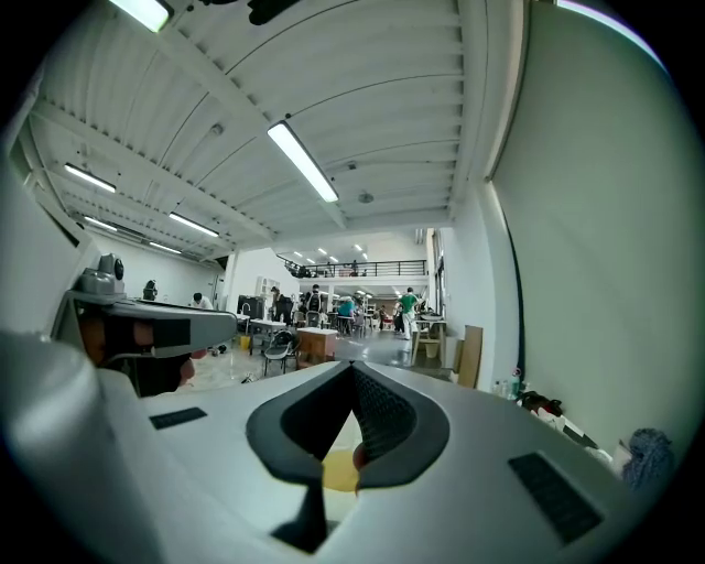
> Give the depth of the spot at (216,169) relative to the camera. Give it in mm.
about 1662 mm
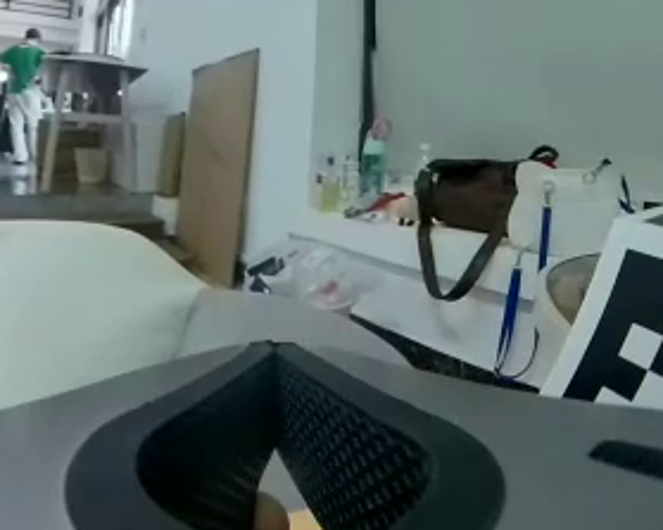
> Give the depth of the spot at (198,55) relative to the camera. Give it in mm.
about 1530 mm
